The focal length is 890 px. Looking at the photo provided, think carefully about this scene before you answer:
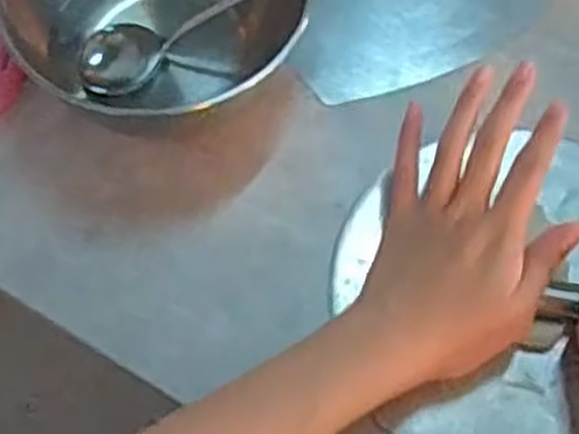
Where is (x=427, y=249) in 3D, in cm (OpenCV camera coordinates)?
(6.4, 1.5, 42.5)

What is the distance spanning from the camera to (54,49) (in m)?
0.48

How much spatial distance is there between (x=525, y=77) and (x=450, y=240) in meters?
0.09

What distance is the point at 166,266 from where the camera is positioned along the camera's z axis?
46.1 centimetres

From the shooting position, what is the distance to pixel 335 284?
0.46 metres

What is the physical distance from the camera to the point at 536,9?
530 mm

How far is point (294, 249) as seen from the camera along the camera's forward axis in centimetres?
46.3

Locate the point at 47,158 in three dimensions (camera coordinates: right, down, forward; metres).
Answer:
(-0.133, -0.032, 0.481)

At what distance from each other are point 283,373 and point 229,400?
0.087 ft

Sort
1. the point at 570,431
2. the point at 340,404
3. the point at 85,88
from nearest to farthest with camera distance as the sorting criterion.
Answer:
1. the point at 340,404
2. the point at 570,431
3. the point at 85,88

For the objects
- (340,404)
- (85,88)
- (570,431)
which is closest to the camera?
(340,404)

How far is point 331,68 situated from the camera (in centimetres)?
50.5

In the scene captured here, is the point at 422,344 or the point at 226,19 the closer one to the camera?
the point at 422,344

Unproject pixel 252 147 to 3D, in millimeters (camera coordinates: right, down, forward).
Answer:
(-21, -38, 490)

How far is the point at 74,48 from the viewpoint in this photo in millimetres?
486

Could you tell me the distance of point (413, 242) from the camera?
16.94 inches

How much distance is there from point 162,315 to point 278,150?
0.368 feet

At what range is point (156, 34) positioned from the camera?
48.3 cm

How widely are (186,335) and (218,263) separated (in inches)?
1.63

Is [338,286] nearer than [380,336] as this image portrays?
No

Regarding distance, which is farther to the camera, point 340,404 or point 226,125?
point 226,125

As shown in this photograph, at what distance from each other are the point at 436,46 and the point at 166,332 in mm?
227
